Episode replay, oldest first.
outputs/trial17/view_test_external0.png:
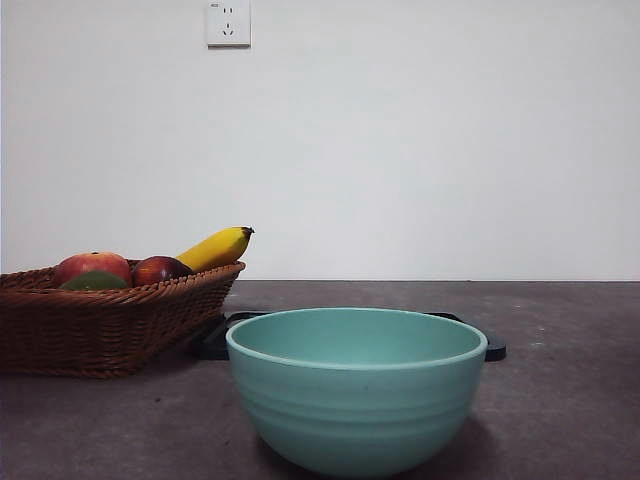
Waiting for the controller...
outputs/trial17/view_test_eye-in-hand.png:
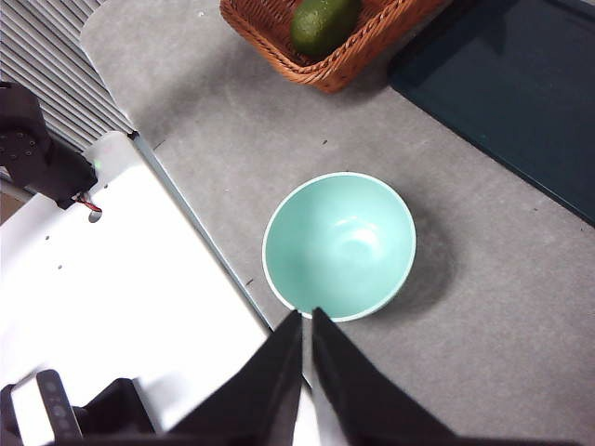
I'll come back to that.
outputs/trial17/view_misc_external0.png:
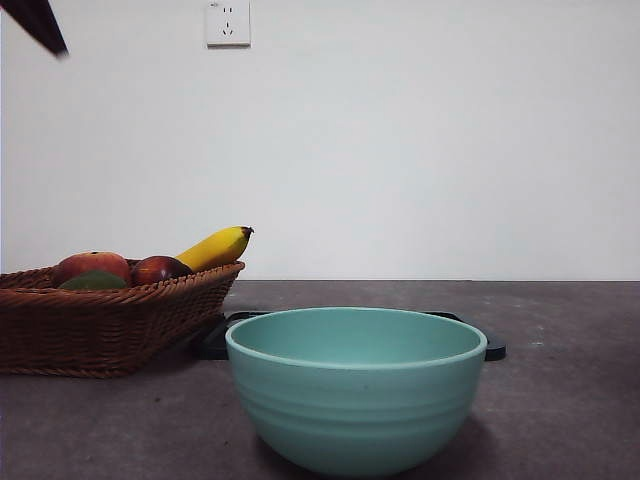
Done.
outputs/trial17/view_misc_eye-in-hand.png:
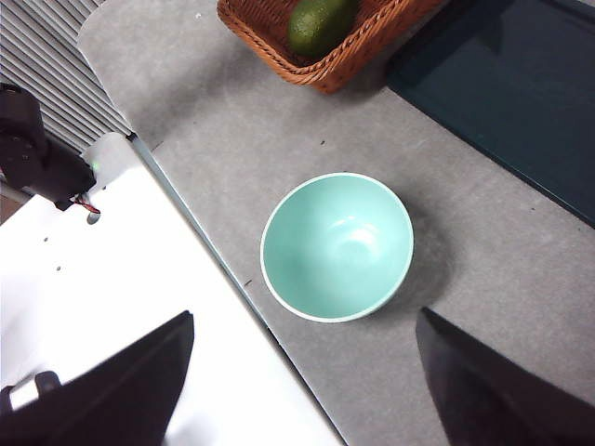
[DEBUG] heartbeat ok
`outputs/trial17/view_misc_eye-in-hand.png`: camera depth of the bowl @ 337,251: 372 mm.
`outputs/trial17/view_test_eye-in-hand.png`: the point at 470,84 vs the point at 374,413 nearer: The point at 374,413.
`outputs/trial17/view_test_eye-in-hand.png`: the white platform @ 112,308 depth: 433 mm.
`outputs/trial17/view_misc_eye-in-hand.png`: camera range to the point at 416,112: 401 mm.
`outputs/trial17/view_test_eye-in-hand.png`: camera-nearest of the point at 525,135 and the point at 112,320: The point at 525,135.
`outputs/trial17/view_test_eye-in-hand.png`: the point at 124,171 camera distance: 505 mm.
